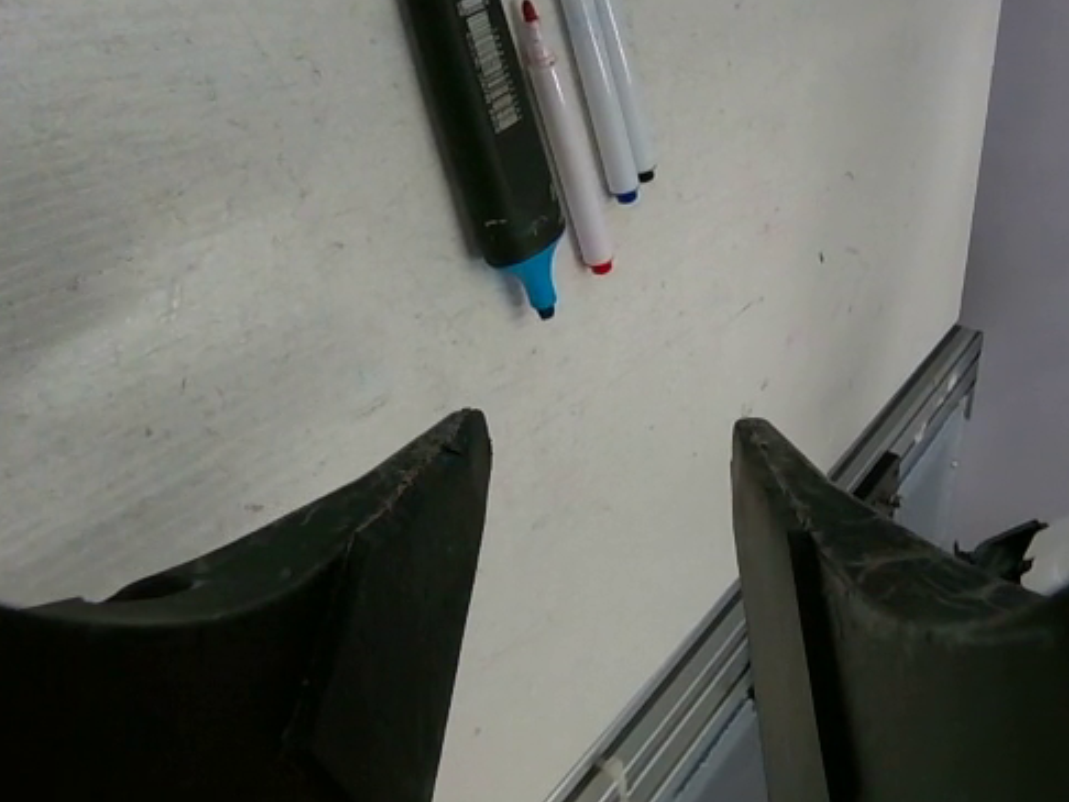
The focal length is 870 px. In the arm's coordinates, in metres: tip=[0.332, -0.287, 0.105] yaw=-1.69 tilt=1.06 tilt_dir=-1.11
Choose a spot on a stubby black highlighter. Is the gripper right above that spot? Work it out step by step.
Stubby black highlighter: at (469, 67)
Going straight down, the gripper lands at: (289, 330)
Offset right in the picture ≈ 0.047 m
Offset up in the picture ≈ 0.055 m
Picture right, in the arm's axes = (cos(yaw), sin(yaw)) = (cos(-1.69), sin(-1.69)) = (-0.119, -0.993)
Picture up, in the arm's axes = (-sin(yaw), cos(yaw)) = (0.993, -0.119)
Move = offset right * picture right + offset up * picture up = 0.047 * (-0.119, -0.993) + 0.055 * (0.993, -0.119) = (0.049, -0.053) m
Goal = tip + move = (0.332, -0.287) + (0.049, -0.053) = (0.381, -0.340) m
Length of the move = sqrt(0.049^2 + (-0.053)^2) = 0.072 m
Lined up (within 0.02 m)? 0.072 >= 0.02, so no
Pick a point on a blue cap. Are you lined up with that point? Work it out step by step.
Blue cap: at (533, 273)
Going straight down, the gripper lands at: (289, 330)
Offset right in the picture ≈ 0.068 m
Offset up in the picture ≈ -0.002 m
Picture right, in the arm's axes = (cos(yaw), sin(yaw)) = (cos(-1.69), sin(-1.69)) = (-0.119, -0.993)
Picture up, in the arm's axes = (-sin(yaw), cos(yaw)) = (0.993, -0.119)
Move = offset right * picture right + offset up * picture up = 0.068 * (-0.119, -0.993) + (-0.002) * (0.993, -0.119) = (-0.010, -0.067) m
Goal = tip + move = (0.332, -0.287) + (-0.010, -0.067) = (0.322, -0.354) m
Length of the move = sqrt((-0.010)^2 + (-0.067)^2) = 0.068 m
Lined up (within 0.02 m)? 0.068 >= 0.02, so no
